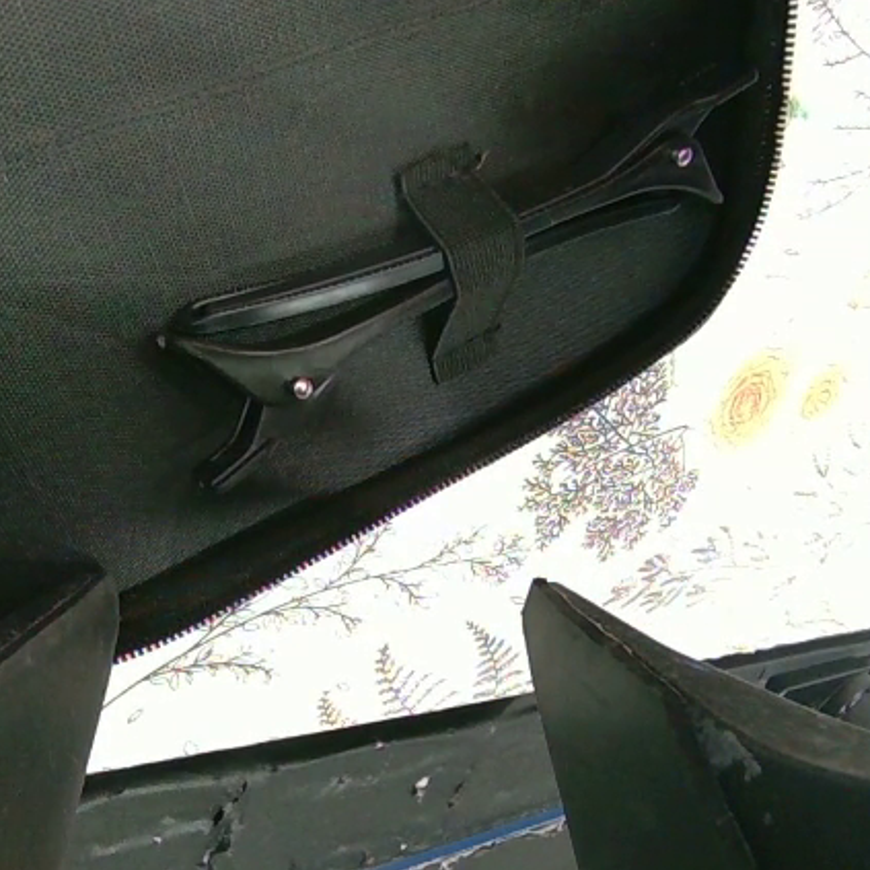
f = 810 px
**Question:** In a selfie-style mirrored version of this photo, is the black pouch on the left side?
**Answer:** no

**Question:** Suppose the black pouch moved straight down the image without any sideways drift. Would it end up in the right half of the frame?
**Answer:** no

